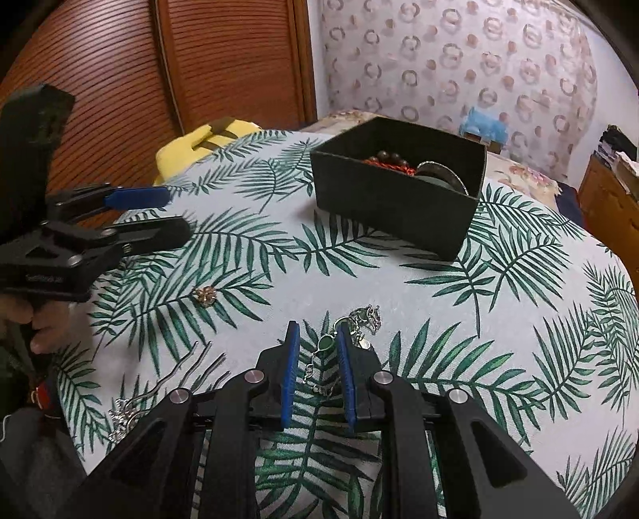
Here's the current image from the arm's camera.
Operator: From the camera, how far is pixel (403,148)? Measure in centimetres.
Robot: 23.9 centimetres
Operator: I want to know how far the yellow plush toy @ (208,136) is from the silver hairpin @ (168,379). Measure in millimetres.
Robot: 685 millimetres
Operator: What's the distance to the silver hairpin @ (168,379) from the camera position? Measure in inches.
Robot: 4.9 inches
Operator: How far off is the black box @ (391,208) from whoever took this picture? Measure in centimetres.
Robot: 16.8 centimetres
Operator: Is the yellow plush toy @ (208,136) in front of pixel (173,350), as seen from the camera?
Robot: no
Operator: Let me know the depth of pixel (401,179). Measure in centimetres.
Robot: 14.6 centimetres
